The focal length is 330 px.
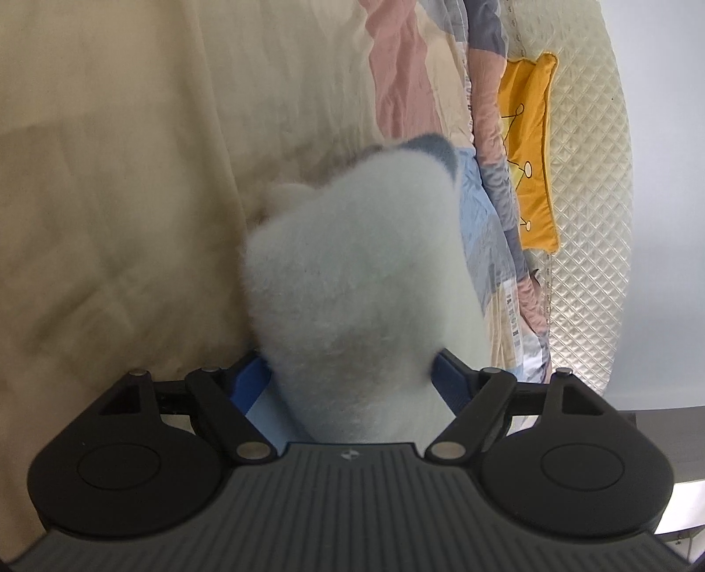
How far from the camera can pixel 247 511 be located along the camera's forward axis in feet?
0.140

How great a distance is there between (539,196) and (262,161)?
0.959 metres

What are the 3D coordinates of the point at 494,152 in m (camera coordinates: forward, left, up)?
(0.604, -0.294, 0.258)

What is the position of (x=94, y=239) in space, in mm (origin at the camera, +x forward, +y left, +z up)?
(82, 83, 12)

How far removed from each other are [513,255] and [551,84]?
1.864 ft

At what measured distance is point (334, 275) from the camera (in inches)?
4.39

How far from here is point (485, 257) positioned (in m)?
0.627

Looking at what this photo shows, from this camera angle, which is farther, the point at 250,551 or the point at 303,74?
the point at 303,74

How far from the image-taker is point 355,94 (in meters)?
0.222

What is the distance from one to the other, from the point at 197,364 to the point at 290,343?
4.2 centimetres

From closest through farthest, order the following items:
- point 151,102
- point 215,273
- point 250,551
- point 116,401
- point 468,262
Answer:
point 250,551, point 116,401, point 151,102, point 215,273, point 468,262

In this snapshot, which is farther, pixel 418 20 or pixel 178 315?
pixel 418 20

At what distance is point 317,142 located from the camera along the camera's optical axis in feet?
0.607

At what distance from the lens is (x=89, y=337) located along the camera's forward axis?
0.264 feet

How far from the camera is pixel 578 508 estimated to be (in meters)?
0.036

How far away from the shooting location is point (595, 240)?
0.938 meters

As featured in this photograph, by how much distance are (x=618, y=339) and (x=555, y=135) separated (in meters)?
0.889

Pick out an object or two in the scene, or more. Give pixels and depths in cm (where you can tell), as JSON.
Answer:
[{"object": "folded fluffy cream fleece garment", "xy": [361, 281]}, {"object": "patchwork quilted bedspread", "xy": [132, 154], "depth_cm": 9.1}]
